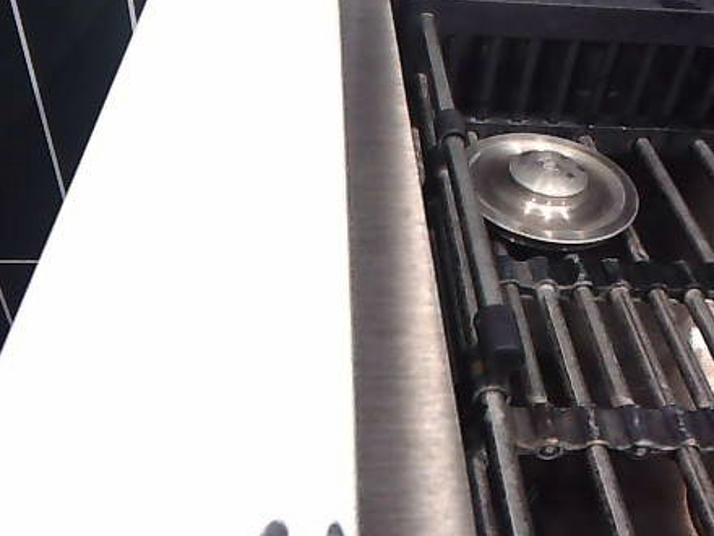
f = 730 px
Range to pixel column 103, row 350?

7.3 in.

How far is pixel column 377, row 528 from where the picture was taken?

5.9 in.

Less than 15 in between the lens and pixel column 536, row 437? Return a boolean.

True

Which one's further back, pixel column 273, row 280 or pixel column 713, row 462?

Pixel column 713, row 462.

